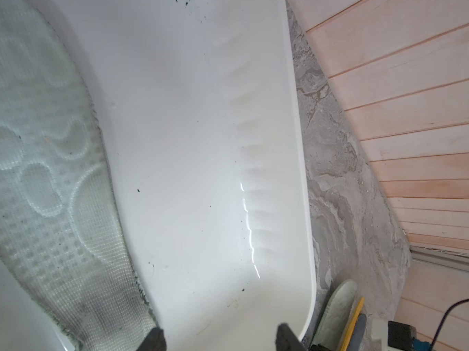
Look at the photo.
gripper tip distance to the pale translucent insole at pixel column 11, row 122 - 16.1 cm.
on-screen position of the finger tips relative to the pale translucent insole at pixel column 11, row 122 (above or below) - Below.
